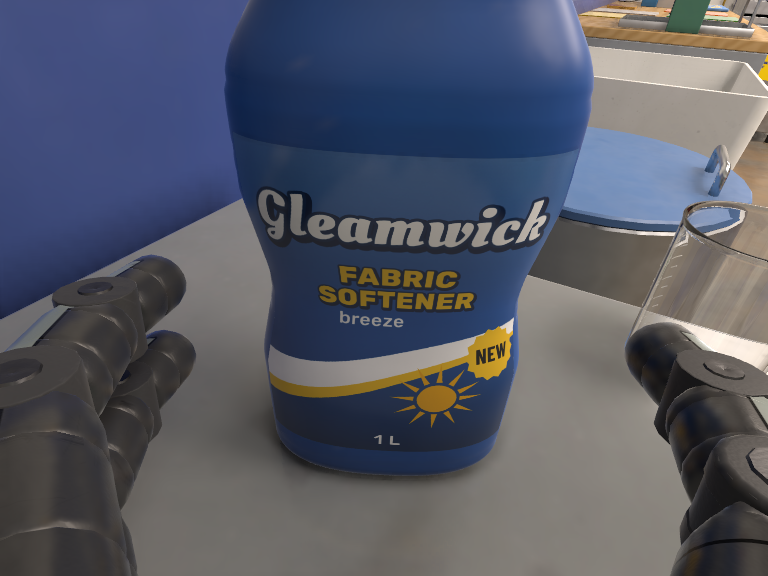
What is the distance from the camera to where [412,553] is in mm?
186

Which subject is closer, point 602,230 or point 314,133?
point 314,133

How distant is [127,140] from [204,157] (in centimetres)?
8.1

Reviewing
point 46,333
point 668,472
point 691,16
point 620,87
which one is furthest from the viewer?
point 691,16

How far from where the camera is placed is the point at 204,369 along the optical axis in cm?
26.4

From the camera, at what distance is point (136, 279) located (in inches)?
4.26

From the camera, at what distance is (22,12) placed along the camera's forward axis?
28.2 centimetres

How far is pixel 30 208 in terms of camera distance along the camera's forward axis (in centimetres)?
31.9

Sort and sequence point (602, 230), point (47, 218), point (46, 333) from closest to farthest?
point (46, 333)
point (47, 218)
point (602, 230)

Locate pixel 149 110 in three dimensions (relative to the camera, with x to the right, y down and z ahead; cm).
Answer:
(-19.4, -14.7, 37.5)

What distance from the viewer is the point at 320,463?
0.209 meters

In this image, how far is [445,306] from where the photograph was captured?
0.512 ft

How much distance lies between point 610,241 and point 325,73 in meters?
0.517

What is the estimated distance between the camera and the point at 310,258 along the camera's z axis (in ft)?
0.482

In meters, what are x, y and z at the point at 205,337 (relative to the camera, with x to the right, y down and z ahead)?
(-0.113, 0.031, 0.287)

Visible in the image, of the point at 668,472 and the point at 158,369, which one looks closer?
the point at 158,369

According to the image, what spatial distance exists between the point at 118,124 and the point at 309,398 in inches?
11.89

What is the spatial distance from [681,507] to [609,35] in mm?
1845

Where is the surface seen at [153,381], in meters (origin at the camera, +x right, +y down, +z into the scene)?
(-0.057, 0.023, 0.111)

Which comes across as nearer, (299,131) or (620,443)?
(299,131)

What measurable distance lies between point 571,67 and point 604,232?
0.473m

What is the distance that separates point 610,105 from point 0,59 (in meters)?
1.115

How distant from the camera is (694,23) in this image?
59.52 inches
